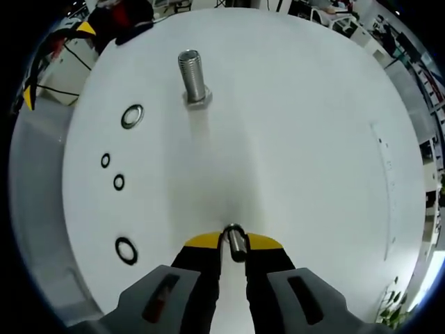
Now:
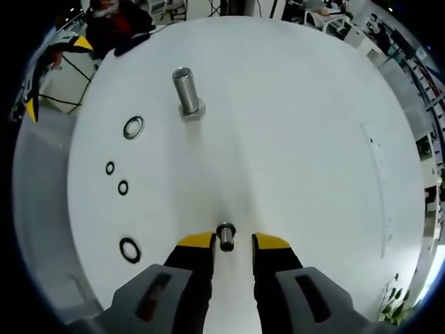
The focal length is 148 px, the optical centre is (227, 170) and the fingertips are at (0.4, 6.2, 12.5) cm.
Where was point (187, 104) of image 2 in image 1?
[192, 91]
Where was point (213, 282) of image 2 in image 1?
[220, 283]
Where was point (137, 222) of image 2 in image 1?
[132, 220]
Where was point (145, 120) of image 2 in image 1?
[145, 108]
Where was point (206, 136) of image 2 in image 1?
[212, 127]
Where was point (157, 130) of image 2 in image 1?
[158, 119]
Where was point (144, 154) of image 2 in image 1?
[143, 145]
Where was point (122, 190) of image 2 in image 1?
[118, 185]
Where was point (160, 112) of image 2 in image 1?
[162, 100]
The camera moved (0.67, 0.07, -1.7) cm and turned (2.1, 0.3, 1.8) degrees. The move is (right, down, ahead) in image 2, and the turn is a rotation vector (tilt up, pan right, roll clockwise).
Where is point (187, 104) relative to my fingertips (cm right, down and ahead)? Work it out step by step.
In image 1: (192, 91)
Lens distortion: too large to triangulate
Depth by eye ≈ 14.9 cm
Right of the camera ≈ -4.5 cm
Down from the camera ≈ -7.3 cm
From the fingertips = (right, down, depth) - fingertips = (-4.5, -7.3, 14.9) - (0.4, 6.2, 12.5) = (-4.9, -13.5, 2.4) cm
Is that point where the fingertips would close? no
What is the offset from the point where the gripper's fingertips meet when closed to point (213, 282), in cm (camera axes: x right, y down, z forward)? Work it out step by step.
In image 1: (220, 283)
Lens distortion: too large to triangulate
Depth by eye ≈ 13.2 cm
Right of the camera ≈ -1.7 cm
Down from the camera ≈ 12.6 cm
From the fingertips = (right, down, depth) - fingertips = (-1.7, 12.6, 13.2) - (0.4, 6.2, 12.5) = (-2.1, 6.4, 0.7) cm
Is that point where the fingertips would close? no
